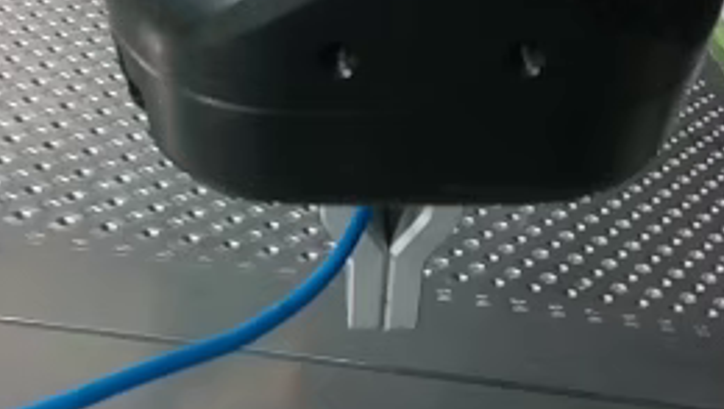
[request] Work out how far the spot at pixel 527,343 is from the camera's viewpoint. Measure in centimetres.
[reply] 40.9
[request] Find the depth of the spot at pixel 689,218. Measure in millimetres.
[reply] 535
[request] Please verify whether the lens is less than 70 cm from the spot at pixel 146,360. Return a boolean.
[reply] true
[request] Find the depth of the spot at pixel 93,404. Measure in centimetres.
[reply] 32.1
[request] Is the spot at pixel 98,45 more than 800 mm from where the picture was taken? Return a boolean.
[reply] false
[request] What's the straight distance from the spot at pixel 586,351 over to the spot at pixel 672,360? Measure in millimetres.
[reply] 46
